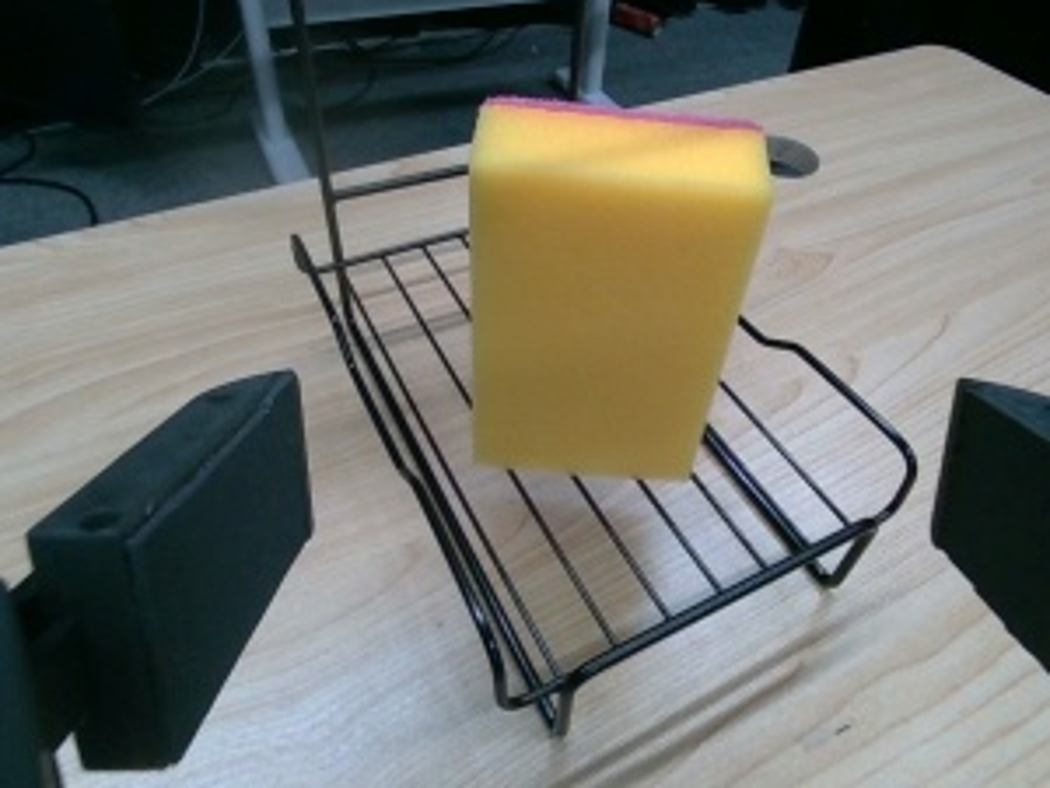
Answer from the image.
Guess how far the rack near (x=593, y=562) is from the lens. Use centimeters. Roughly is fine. 26 centimeters
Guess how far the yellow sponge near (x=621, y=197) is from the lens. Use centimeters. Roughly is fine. 17 centimeters
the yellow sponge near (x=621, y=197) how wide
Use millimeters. 66 millimeters
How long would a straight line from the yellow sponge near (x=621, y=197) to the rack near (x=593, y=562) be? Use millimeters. 139 millimeters
